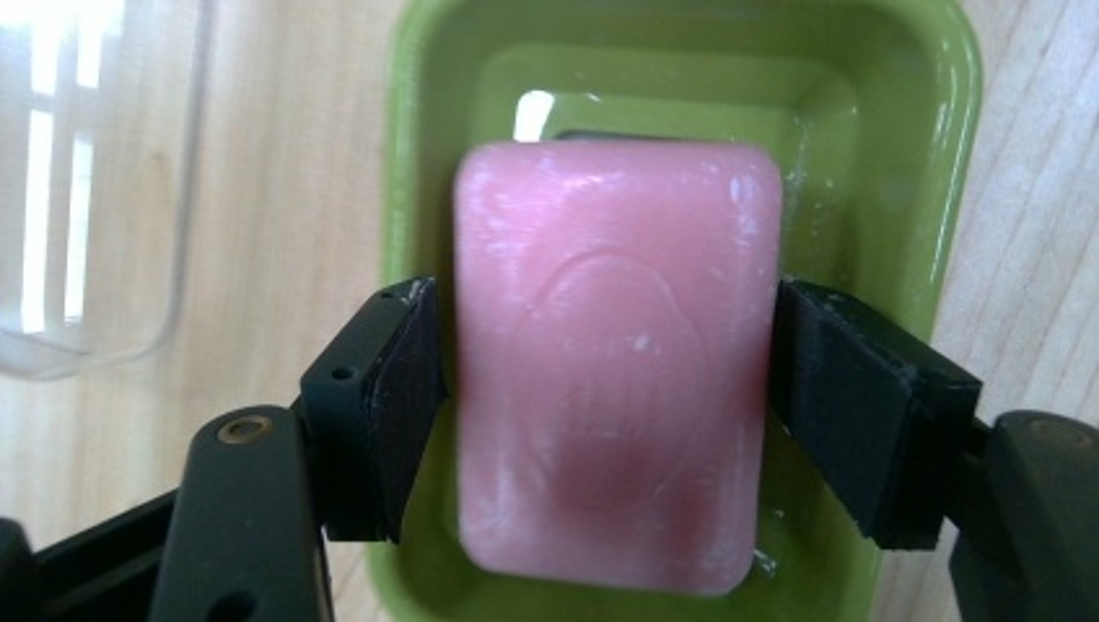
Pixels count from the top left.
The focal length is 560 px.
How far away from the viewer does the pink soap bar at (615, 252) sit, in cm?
The camera is 8cm from the pink soap bar at (615, 252).
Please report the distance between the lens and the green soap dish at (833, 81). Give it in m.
Around 0.10m.
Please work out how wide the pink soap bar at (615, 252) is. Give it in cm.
About 4cm, judging by the image.
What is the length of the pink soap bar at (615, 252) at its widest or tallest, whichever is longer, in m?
Roughly 0.07m.
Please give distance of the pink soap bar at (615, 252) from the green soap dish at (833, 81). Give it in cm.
It's about 6cm.
